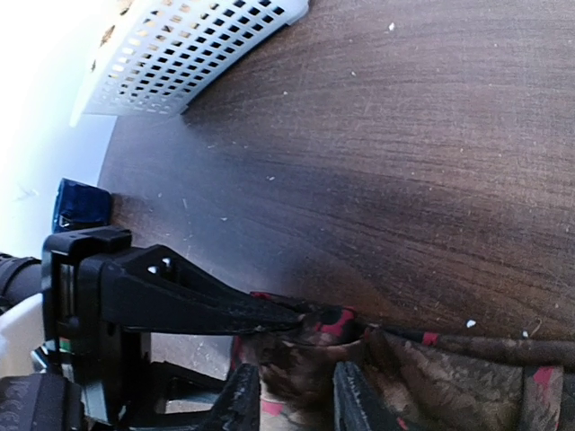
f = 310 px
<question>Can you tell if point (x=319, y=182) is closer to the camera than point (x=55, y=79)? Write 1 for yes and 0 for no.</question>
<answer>1</answer>
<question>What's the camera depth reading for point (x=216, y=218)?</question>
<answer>8.3 inches.</answer>
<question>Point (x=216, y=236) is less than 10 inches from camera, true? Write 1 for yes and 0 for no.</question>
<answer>1</answer>
